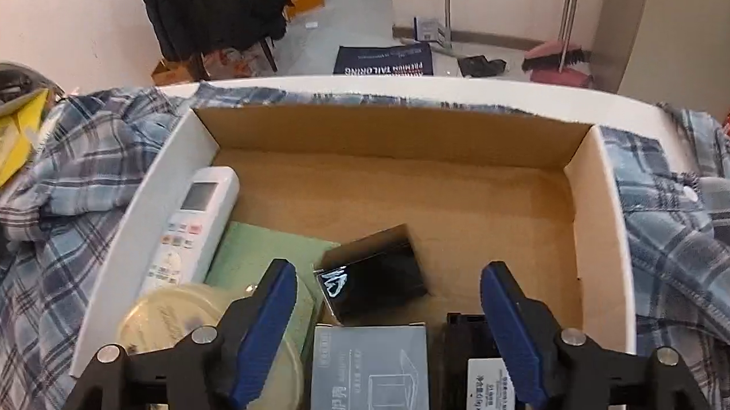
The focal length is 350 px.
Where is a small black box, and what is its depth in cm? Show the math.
Pixel: (373, 273)
Edge pixels: (322, 293), (418, 259)
Apparent size = √((418 − 322)² + (293 − 259)²) = 102 px
Real size ≈ 4.1 cm
Depth = focal length × real size / apparent size = 350 × 4.1 / 102 = 14.1 cm
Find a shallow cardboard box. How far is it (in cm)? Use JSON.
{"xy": [593, 193], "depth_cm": 14.8}
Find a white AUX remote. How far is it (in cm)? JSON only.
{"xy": [194, 222], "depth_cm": 17.1}
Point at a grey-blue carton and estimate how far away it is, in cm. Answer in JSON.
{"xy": [370, 400], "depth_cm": 11.5}
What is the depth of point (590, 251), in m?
0.143
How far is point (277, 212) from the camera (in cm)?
19.2
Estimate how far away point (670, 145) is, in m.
0.200
